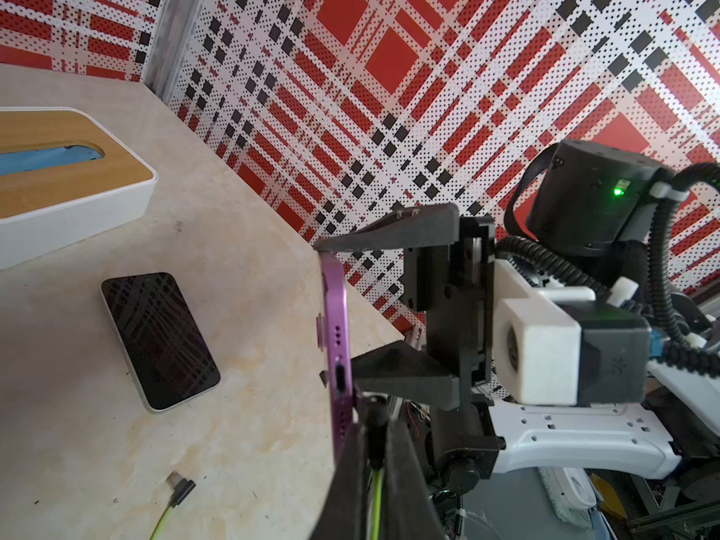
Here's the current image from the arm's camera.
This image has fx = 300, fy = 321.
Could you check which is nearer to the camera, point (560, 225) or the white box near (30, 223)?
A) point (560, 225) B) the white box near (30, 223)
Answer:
A) point (560, 225)
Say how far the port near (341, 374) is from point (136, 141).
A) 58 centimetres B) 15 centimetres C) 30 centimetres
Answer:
A) 58 centimetres
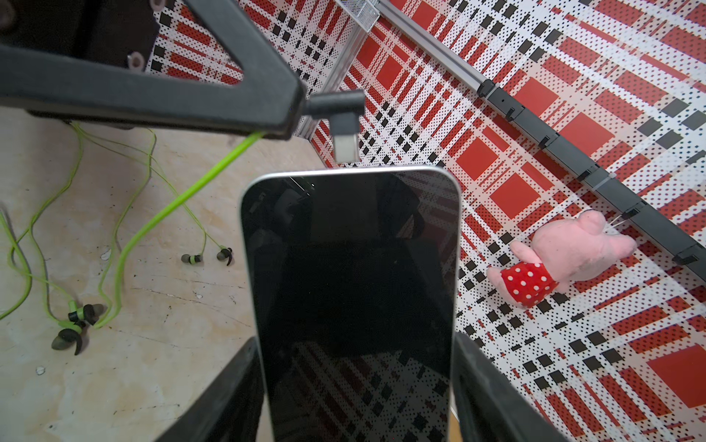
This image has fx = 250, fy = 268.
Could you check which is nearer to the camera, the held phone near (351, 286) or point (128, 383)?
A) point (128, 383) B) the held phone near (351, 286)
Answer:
B) the held phone near (351, 286)
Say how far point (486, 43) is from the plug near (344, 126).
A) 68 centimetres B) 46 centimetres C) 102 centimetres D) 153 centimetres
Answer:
A) 68 centimetres
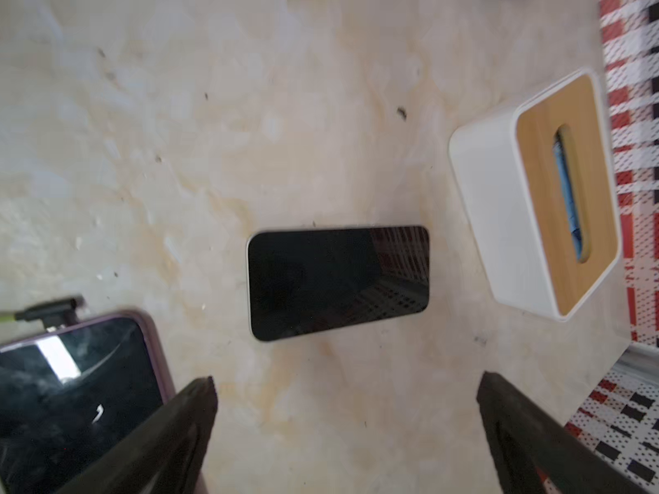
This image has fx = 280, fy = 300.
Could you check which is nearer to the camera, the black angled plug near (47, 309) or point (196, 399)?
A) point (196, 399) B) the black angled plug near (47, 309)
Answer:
A) point (196, 399)
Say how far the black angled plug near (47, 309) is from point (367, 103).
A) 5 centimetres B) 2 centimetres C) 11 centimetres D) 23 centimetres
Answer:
D) 23 centimetres
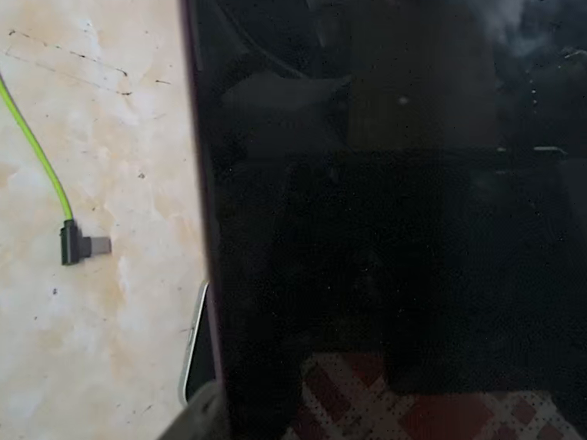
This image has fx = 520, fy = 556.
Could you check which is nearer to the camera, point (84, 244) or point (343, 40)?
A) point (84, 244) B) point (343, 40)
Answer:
B) point (343, 40)
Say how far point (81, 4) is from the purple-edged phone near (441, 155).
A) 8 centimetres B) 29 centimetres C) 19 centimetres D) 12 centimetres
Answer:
B) 29 centimetres
